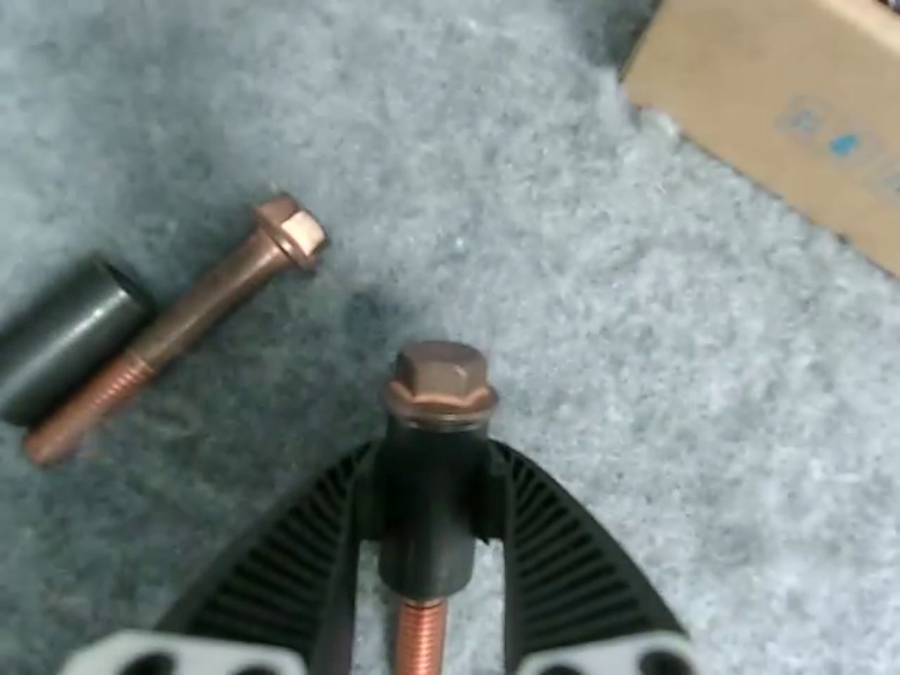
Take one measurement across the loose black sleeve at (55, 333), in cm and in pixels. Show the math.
True size: about 1.7 cm
Endpoints: (30, 306), (90, 373)
Size in pixels = sqrt((90 - 30)^2 + (373 - 306)^2) = 90 px
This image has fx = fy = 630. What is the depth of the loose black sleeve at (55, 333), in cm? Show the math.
Depth = focal length * true size / size in pixels = 630 * 1.7 / 90 = 11.9 cm
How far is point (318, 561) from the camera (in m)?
0.09
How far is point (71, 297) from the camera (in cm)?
12.2
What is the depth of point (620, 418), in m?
0.14
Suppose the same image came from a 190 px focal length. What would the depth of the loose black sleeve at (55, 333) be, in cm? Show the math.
Depth = focal length * true size / size in pixels = 190 * 1.7 / 90 = 3.6 cm
